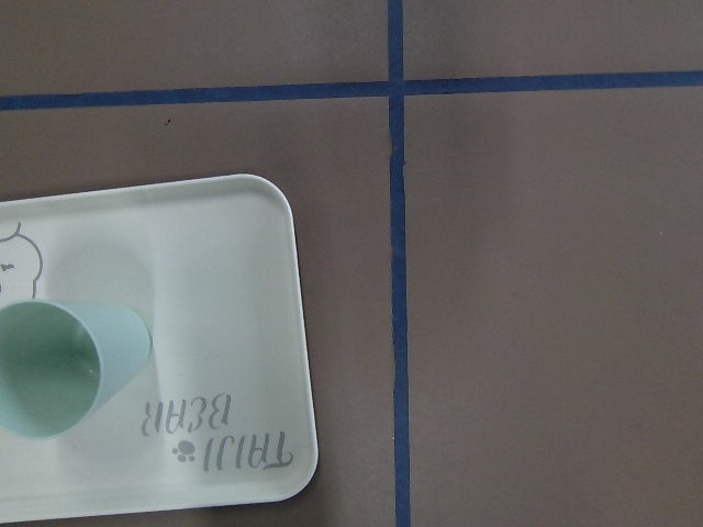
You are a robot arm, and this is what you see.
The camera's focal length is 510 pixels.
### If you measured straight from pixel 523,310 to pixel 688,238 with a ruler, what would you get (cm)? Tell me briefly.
Estimated: 12.0 cm.

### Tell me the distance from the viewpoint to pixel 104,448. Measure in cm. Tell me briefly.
Depth: 35.8 cm.

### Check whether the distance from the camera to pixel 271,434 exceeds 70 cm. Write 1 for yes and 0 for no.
0

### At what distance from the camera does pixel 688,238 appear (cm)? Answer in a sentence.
The depth is 34.1 cm.

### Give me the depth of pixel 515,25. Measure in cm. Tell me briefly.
34.2 cm.

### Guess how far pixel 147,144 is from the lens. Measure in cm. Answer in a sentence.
It's about 35.4 cm away.

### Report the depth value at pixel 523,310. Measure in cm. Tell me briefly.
Approximately 34.6 cm.

